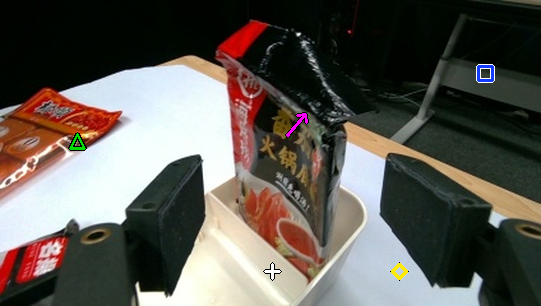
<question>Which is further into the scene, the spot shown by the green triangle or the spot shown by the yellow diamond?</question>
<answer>spot shown by the green triangle</answer>
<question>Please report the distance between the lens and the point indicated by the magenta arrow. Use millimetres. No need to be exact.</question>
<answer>127</answer>
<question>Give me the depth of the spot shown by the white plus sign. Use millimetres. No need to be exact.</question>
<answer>245</answer>
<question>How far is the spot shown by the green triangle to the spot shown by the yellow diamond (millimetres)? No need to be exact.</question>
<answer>455</answer>
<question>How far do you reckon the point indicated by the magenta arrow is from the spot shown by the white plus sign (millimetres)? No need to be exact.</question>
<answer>170</answer>
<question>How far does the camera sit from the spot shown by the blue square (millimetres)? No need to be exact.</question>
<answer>1331</answer>
